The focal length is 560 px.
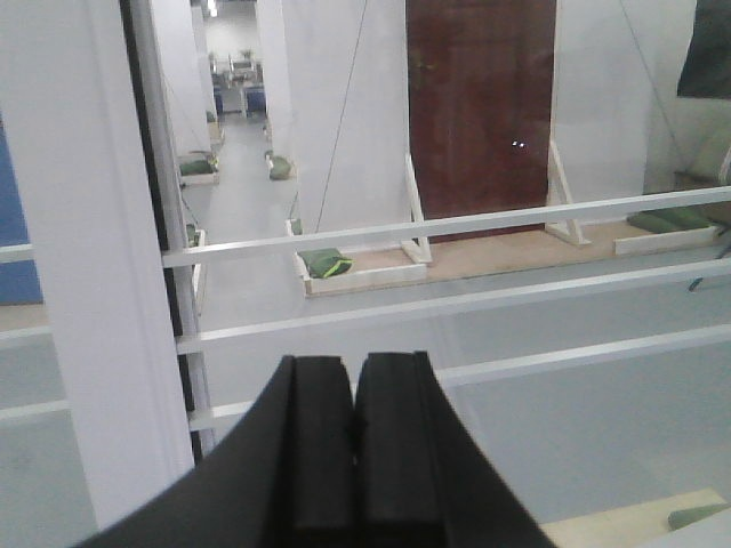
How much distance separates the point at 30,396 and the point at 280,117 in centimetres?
27.8

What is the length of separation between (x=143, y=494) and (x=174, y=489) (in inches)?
16.54

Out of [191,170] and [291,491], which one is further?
[191,170]

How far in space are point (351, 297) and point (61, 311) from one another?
203 mm

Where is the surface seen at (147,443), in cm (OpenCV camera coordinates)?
(-15.5, 14.6, 42.6)

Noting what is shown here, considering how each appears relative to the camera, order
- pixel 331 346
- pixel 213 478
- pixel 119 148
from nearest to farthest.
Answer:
pixel 213 478 → pixel 119 148 → pixel 331 346

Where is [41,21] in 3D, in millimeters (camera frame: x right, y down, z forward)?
(-182, -133, 332)

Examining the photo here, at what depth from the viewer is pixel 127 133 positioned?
359 millimetres

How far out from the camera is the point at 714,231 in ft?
1.564

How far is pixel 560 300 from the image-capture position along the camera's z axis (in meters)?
0.464

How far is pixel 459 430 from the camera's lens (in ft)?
0.300

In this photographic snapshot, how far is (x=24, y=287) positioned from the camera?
394mm

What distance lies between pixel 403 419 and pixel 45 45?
344mm

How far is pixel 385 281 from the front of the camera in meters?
0.434

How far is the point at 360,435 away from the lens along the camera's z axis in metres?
0.090

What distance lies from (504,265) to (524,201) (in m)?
0.053

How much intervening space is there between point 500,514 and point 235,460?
1.45 inches

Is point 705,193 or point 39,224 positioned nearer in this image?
point 39,224

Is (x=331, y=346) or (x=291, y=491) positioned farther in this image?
(x=331, y=346)

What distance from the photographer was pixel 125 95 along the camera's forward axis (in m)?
0.351

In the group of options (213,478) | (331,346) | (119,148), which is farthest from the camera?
(331,346)

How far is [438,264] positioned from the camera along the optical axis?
0.438 m

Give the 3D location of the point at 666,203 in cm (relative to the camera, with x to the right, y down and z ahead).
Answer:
(25.5, -3.7, 46.5)
